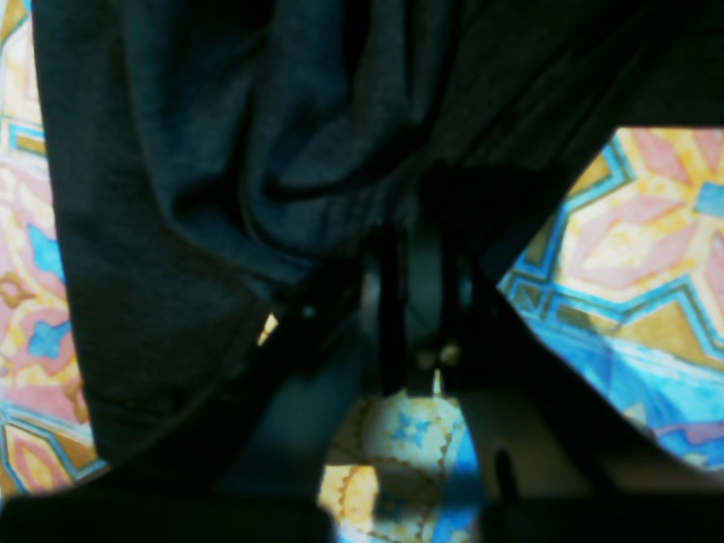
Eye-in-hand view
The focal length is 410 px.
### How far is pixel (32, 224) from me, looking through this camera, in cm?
I'd say 15 cm.

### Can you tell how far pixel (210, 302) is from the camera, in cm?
The depth is 13 cm.

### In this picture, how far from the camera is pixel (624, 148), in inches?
Estimated at 4 in.

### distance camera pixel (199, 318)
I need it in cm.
That's 13 cm.

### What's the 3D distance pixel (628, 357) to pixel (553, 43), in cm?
About 8 cm, straight-line.

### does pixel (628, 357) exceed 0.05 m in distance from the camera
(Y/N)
Y

